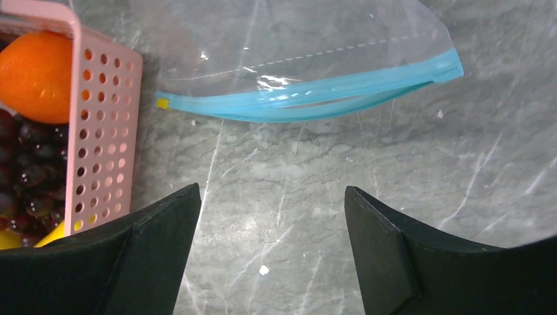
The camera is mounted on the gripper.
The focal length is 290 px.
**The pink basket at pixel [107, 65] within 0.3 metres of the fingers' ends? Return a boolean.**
True

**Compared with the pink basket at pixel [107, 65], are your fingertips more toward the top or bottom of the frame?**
Bottom

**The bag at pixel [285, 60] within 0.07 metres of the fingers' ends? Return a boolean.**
False

